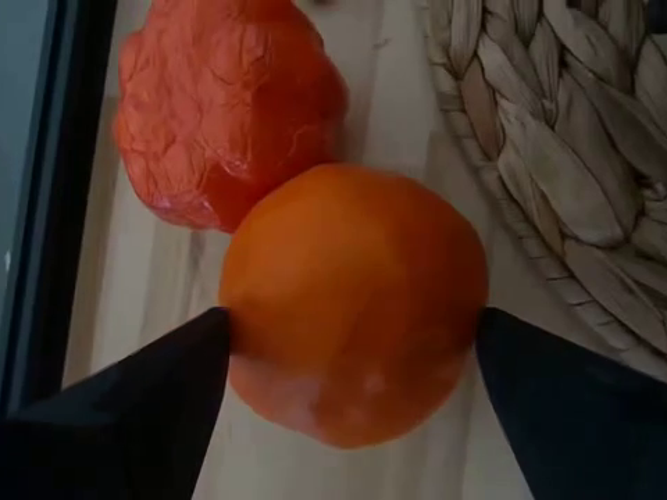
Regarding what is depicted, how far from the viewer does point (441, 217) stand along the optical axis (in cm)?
10.2

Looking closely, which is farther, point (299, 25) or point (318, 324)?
point (299, 25)

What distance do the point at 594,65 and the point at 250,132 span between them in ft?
0.296

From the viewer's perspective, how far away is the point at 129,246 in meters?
0.176

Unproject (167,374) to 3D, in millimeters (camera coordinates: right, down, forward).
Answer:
(-26, 20, 70)

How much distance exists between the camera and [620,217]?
0.117 meters

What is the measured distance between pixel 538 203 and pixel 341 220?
0.061 meters

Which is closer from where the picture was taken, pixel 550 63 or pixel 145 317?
pixel 550 63

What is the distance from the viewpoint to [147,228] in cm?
17.4

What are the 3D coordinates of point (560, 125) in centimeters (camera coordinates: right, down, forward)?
(6.0, -3.3, 12.0)

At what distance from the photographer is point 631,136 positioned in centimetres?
11.5

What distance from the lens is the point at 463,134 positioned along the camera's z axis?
5.25 inches

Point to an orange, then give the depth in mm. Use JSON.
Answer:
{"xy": [353, 279], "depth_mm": 92}

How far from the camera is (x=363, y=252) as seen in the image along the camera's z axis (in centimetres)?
9.3

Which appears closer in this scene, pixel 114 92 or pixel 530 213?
pixel 530 213

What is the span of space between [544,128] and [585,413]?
7.8 centimetres

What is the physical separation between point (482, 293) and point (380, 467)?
2.79 inches

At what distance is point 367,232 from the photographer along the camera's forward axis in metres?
0.094
